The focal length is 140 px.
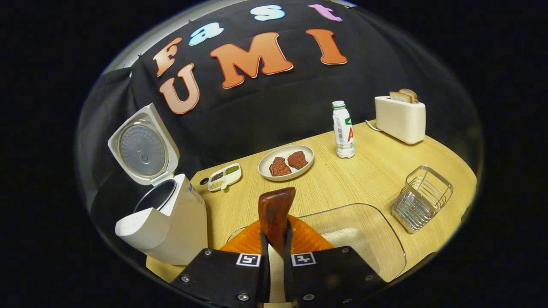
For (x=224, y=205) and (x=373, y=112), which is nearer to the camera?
(x=224, y=205)

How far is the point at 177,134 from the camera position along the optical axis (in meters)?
0.744

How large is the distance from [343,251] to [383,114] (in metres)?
0.554

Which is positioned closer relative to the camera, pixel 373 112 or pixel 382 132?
pixel 382 132

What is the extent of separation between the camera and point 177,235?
159 mm

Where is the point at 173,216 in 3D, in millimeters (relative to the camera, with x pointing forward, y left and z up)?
(181, 189, -127)

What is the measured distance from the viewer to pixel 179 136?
0.753 m

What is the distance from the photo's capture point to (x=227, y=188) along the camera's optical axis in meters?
0.497

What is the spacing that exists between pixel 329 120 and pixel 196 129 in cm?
76.8

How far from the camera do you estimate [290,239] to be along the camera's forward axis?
0.290ft

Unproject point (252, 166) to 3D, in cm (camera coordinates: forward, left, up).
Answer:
(59.7, 9.9, -4.8)

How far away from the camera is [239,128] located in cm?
71.3

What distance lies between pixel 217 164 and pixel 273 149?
415mm

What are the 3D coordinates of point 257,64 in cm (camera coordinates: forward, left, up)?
(51.7, 8.3, 49.6)

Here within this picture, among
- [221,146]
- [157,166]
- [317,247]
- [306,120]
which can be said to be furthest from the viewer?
[221,146]

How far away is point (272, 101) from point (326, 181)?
491 mm

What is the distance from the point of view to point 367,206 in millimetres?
220

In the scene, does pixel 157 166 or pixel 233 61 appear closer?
pixel 157 166

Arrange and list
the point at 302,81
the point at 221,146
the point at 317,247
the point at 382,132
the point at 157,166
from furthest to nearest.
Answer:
the point at 221,146 > the point at 302,81 > the point at 382,132 > the point at 157,166 > the point at 317,247

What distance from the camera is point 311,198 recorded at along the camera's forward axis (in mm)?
322

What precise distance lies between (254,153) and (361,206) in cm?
60.3

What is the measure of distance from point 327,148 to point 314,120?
239 millimetres

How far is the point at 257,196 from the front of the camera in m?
0.400
